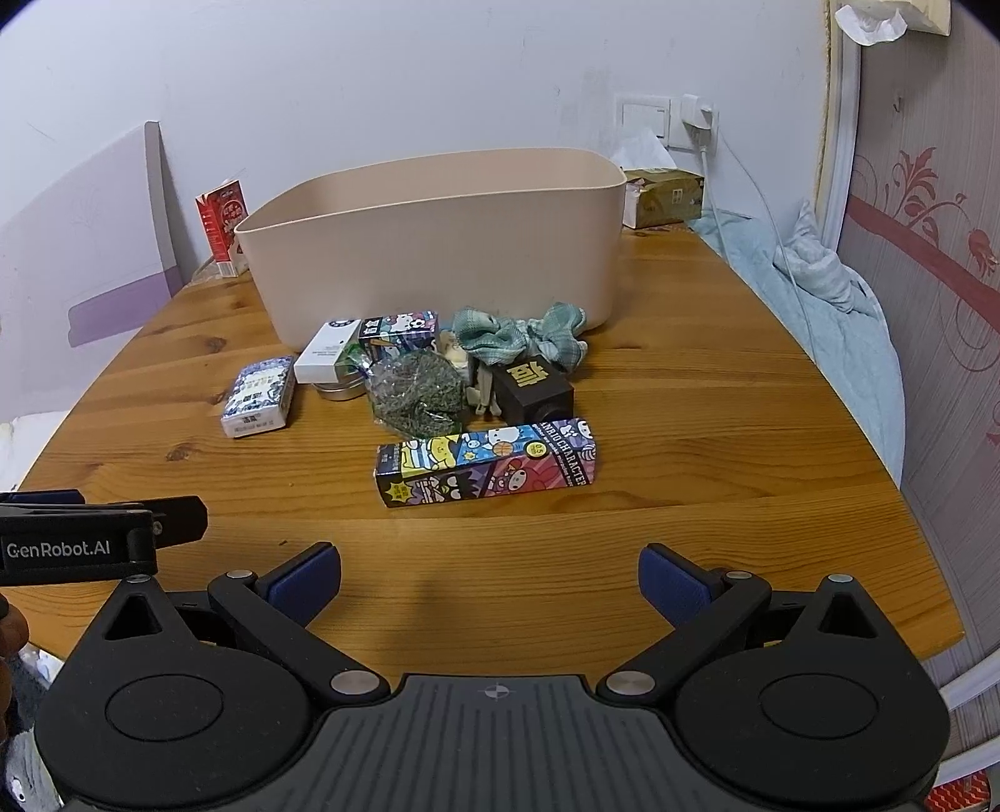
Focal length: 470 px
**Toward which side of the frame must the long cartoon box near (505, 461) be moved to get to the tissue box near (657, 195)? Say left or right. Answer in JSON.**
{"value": "right"}

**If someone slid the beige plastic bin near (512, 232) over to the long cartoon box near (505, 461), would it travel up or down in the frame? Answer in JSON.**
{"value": "down"}

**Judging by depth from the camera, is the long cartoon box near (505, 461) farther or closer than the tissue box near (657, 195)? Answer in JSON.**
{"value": "closer"}

